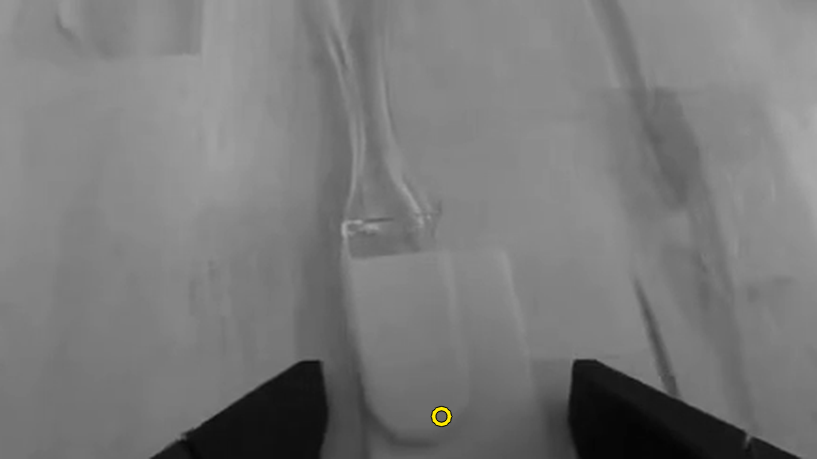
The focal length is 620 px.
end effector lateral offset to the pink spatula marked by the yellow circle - 5 mm to the left.
